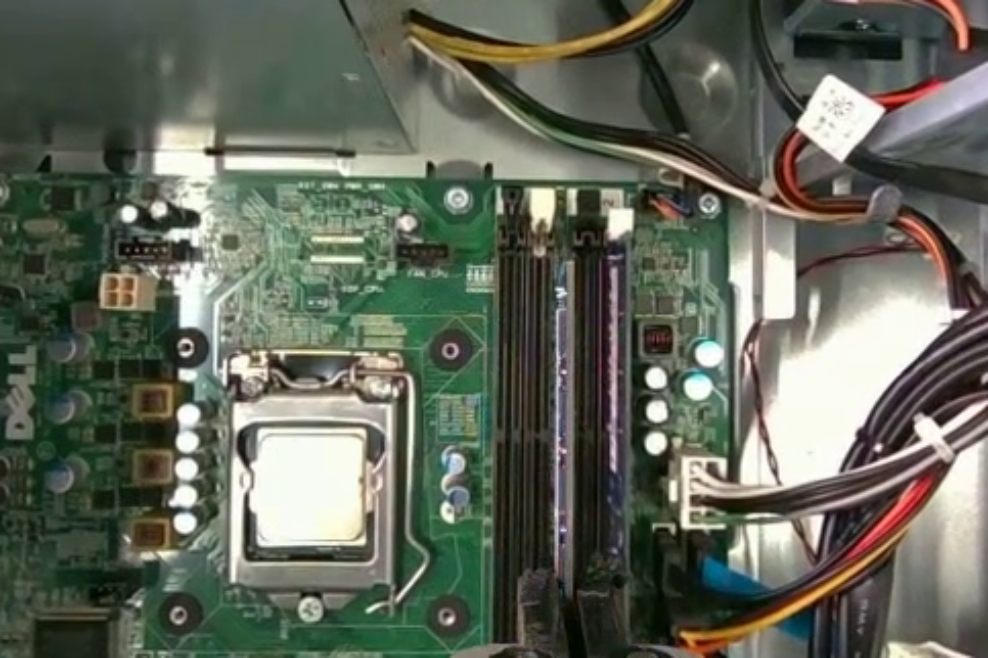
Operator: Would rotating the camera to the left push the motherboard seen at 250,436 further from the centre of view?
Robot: no
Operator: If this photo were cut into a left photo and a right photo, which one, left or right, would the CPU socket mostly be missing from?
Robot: right
